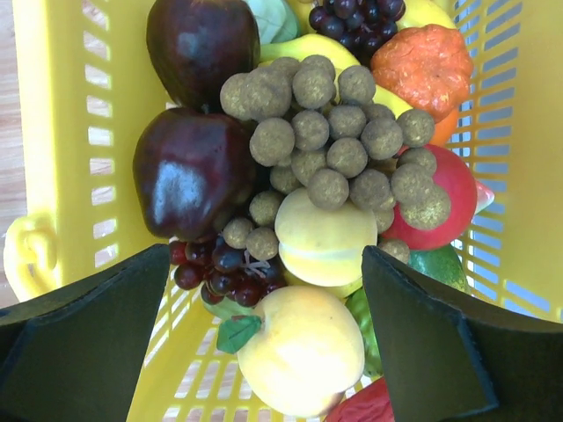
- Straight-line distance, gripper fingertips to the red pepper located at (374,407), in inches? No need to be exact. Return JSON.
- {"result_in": 5}
